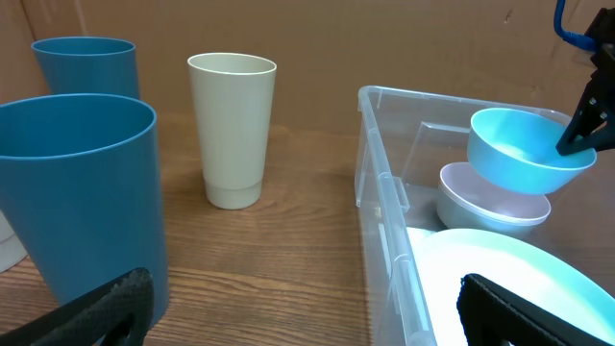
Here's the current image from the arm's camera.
vertically in the picture, does the plate at pixel (455, 253) go down or up to reach the container at pixel (415, 128)?
(A) down
(B) up
-> B
Which horizontal direction in the frame leads the blue cup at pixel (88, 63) to the container at pixel (415, 128)?
(A) right
(B) left
-> A
To put the plate at pixel (455, 253) where the blue cup is, should it go right or left in the photo?
(A) left
(B) right
-> A
The container at pixel (415, 128) is fixed. To meet it, should the blue cup go farther from the camera or closer to the camera? Pick one of those two.
(A) farther
(B) closer
-> A
If the gripper travels 70 millimeters the way it's pointing, do its fingertips stop short of the point level with the plate at pixel (455, 253)?
(A) No
(B) Yes
-> B
To place the blue cup at the plate at pixel (455, 253), would a person move it down or up in the picture?
(A) down
(B) up
-> A
